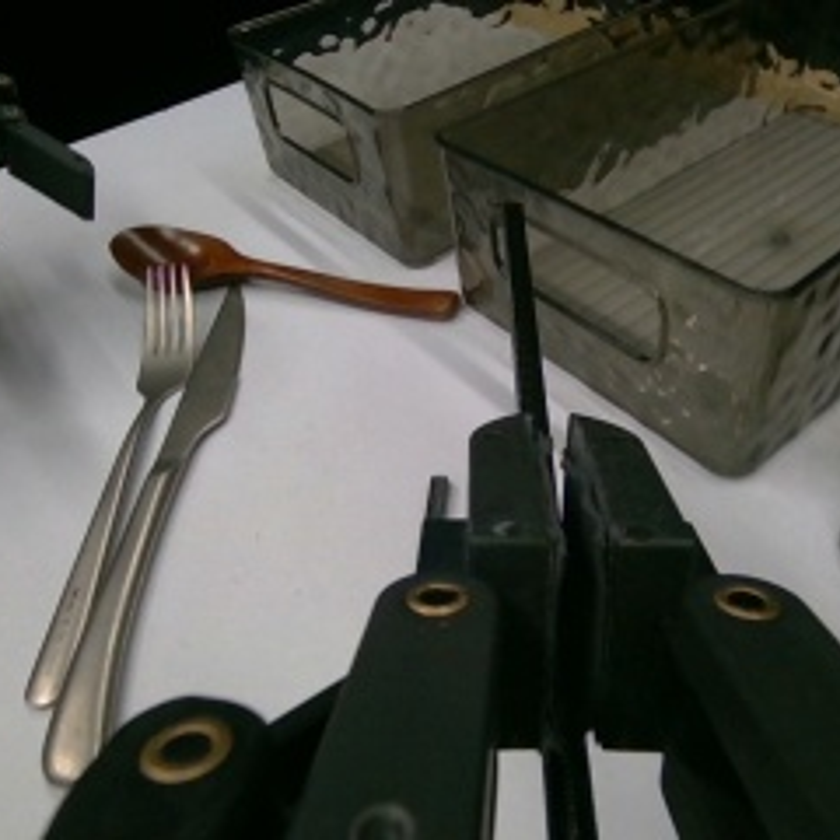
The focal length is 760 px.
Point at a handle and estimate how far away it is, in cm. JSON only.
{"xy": [78, 733], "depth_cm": 21.3}
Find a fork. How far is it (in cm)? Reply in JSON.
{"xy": [166, 362], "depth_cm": 32.9}
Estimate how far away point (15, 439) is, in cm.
30.9
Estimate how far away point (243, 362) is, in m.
0.326
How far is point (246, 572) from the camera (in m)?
0.249
